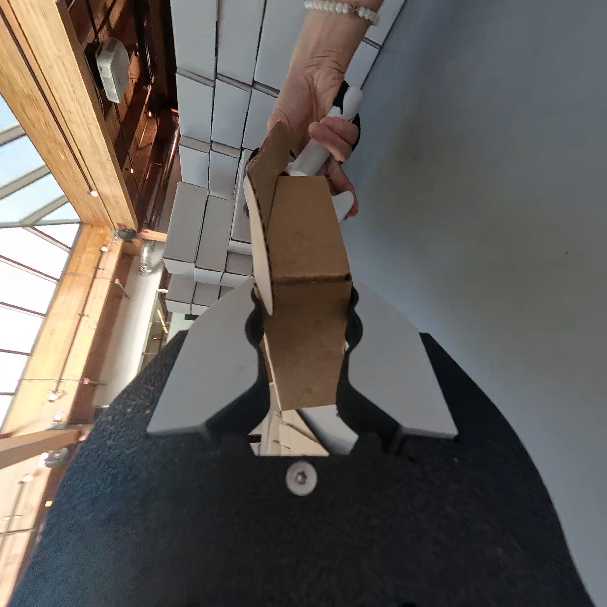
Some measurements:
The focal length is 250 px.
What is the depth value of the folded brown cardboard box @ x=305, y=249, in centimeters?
It's roughly 11.2 centimeters from the lens.
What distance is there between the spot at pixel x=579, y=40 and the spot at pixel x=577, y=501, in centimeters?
My estimate is 25.1 centimeters.
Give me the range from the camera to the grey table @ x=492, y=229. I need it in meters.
Maybe 0.181 meters.
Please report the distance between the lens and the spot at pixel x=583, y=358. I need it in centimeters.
12.9 centimeters or so.
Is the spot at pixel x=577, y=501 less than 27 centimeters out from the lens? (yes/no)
Yes.
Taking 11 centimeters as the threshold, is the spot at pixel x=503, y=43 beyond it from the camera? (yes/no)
Yes.
